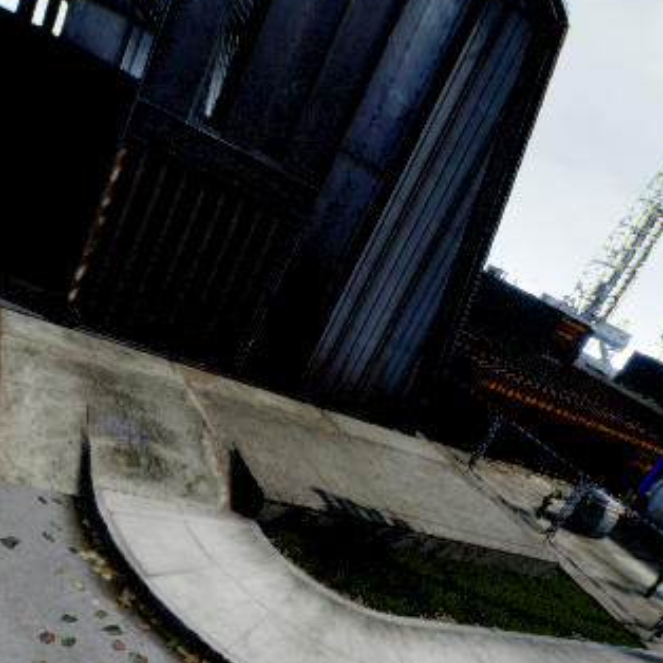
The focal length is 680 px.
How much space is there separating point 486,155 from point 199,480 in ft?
38.0

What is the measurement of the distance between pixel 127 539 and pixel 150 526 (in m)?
0.64

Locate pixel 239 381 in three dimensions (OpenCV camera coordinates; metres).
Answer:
(-2.42, 1.39, 17.37)

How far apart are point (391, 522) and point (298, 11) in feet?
35.1

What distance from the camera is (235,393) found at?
53.7 ft

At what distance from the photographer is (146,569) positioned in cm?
884

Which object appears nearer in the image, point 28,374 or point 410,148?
point 28,374

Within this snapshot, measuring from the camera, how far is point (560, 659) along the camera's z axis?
39.9 feet

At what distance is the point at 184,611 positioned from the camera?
27.4 feet

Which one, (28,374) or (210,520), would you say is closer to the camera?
(210,520)

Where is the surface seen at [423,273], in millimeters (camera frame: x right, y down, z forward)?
(2410, -1387, 19003)

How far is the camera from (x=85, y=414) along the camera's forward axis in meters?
11.6

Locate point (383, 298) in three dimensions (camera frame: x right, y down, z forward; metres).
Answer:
(1.33, -0.72, 18.76)

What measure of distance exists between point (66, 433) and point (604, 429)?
21.9 m

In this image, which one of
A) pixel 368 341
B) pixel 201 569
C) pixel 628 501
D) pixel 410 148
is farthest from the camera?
pixel 628 501

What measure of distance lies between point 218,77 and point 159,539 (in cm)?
3780

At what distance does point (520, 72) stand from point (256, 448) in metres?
11.3

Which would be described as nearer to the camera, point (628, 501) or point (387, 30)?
point (387, 30)

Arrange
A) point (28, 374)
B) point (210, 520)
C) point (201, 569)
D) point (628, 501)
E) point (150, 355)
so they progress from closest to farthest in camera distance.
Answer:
1. point (201, 569)
2. point (210, 520)
3. point (28, 374)
4. point (150, 355)
5. point (628, 501)

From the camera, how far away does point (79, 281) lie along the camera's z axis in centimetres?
1514

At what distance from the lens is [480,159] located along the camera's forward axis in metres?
18.5

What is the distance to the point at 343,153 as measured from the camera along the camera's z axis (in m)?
16.9

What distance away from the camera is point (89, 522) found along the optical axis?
31.3 ft
